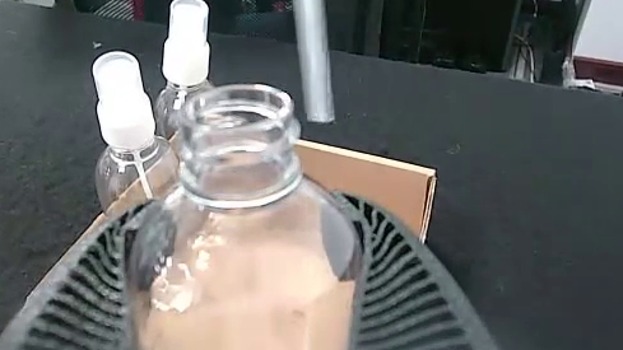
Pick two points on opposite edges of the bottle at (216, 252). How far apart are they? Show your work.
Real span ≈ 4.2 cm
Endpoints: (133, 252), (359, 252)
Span in the image = 359 − 133 = 226 px
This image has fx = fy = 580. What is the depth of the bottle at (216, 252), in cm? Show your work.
Distance from the camera = focal length × real span ÷ span in the image = 580 × 4.2 ÷ 226 = 10.8 cm
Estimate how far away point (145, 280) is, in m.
0.104
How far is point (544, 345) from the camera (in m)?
0.269
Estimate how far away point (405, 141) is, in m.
0.379
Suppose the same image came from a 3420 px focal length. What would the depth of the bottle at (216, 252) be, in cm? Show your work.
Distance from the camera = focal length × real span ÷ span in the image = 3420 × 4.2 ÷ 226 = 63.6 cm
